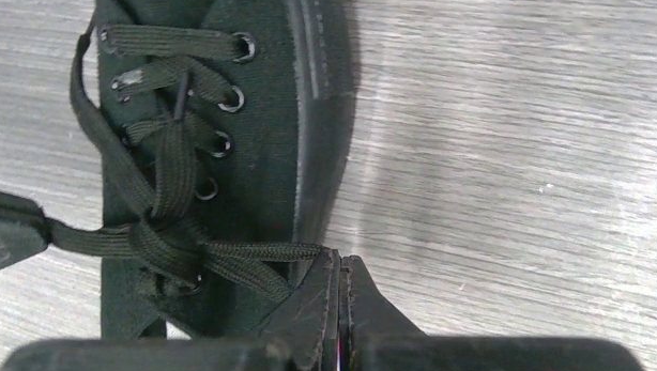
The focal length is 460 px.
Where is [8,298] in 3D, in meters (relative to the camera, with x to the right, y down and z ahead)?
(-0.182, 0.065, 0.266)

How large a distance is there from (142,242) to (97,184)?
0.099m

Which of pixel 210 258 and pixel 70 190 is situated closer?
pixel 210 258

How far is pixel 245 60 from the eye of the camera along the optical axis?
0.150 metres

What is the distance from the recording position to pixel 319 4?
0.150m

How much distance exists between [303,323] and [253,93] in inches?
3.52

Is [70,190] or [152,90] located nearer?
[152,90]

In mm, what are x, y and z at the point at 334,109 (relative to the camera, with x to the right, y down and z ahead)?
(2, -26, 162)

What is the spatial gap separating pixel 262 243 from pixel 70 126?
136 mm

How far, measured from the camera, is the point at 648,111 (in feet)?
0.477

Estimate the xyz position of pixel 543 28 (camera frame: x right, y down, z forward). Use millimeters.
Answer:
(71, -52, 153)

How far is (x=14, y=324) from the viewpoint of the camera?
0.268 m

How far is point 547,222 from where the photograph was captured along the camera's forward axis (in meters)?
0.161

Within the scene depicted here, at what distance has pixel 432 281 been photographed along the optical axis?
0.586ft

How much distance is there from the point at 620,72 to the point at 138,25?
15.5cm

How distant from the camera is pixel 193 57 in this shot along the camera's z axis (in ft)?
0.495

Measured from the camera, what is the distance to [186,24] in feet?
0.494

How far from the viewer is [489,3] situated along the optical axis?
0.158 m

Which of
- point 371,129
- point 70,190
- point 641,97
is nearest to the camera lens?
point 641,97

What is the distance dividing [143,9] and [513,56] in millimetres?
122

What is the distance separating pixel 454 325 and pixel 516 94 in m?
0.090

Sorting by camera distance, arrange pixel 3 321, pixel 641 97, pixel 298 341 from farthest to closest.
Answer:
1. pixel 3 321
2. pixel 641 97
3. pixel 298 341
